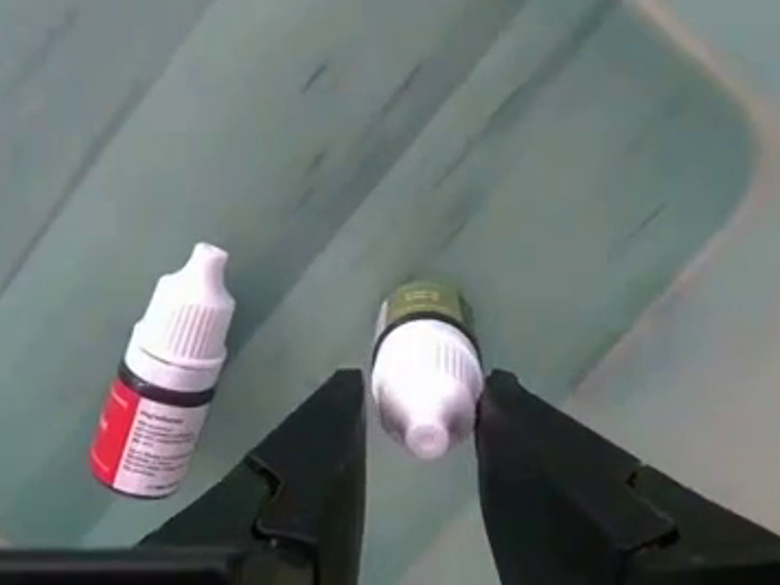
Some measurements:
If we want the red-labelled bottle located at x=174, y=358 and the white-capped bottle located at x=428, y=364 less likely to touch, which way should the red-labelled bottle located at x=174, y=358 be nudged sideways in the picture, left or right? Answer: left
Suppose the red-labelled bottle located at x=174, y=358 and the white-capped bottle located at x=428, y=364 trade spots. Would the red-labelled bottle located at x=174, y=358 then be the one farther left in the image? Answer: no
